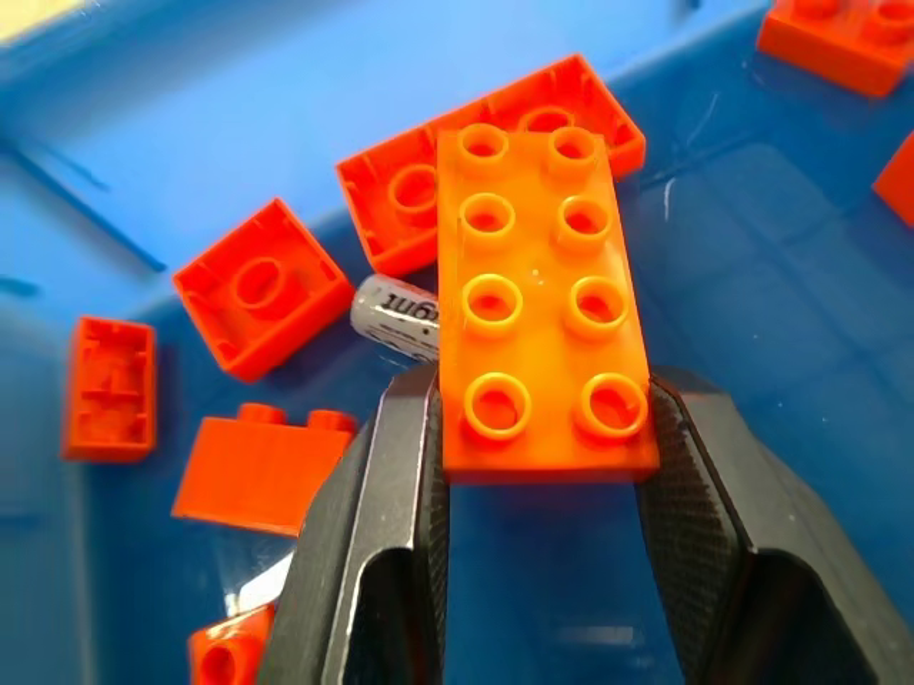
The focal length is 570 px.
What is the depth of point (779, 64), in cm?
13.5
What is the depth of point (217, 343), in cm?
12.1
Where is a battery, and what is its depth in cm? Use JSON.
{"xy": [397, 313], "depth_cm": 11.7}
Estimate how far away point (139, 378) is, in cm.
12.9
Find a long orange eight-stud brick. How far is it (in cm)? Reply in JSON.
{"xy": [543, 306], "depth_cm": 8.7}
